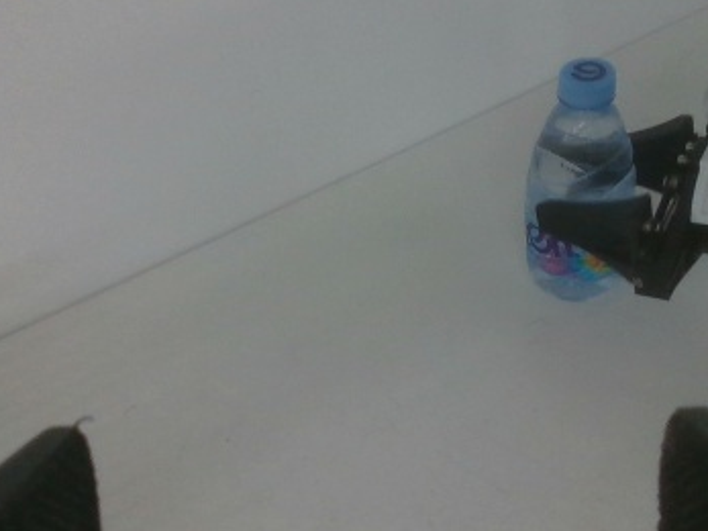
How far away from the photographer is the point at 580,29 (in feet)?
2.517

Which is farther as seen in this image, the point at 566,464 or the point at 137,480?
the point at 137,480

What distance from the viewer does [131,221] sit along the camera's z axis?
661 millimetres

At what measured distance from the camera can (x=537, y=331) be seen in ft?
1.958

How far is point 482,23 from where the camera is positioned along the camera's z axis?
71.1 centimetres

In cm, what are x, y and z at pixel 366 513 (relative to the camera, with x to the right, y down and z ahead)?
(0.7, 14.0, 52.6)

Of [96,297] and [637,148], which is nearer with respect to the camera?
[637,148]

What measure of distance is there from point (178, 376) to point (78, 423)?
0.070m

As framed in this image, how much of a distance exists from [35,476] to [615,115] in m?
0.476

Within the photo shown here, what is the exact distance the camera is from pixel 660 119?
0.726 m

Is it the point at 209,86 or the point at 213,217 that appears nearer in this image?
the point at 209,86

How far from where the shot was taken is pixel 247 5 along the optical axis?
0.601 m

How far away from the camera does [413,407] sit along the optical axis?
57.1cm

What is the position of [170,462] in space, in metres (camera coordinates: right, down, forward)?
(-0.113, 0.121, 0.572)

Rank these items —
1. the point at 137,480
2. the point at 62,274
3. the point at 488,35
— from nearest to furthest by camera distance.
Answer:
the point at 137,480 → the point at 62,274 → the point at 488,35

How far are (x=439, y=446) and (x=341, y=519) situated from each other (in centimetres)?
7.2

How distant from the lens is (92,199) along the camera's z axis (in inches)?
24.97

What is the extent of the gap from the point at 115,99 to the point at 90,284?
15.2 cm

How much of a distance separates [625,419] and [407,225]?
0.222 metres

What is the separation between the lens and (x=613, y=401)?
1.807 ft

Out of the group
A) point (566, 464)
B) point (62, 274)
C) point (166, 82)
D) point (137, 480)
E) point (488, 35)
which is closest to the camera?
point (566, 464)

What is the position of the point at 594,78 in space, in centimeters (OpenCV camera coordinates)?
(13.2, -10.3, 50.7)

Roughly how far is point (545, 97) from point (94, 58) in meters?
0.375
